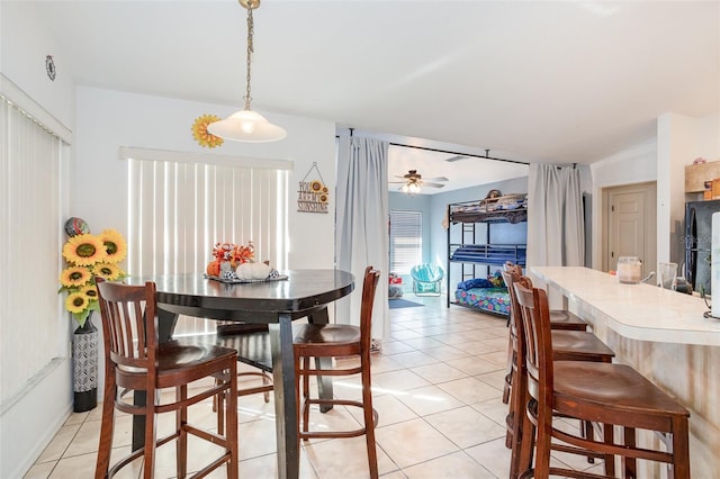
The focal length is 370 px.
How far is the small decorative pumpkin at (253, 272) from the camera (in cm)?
202.0
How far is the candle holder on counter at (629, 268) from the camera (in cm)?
198.8
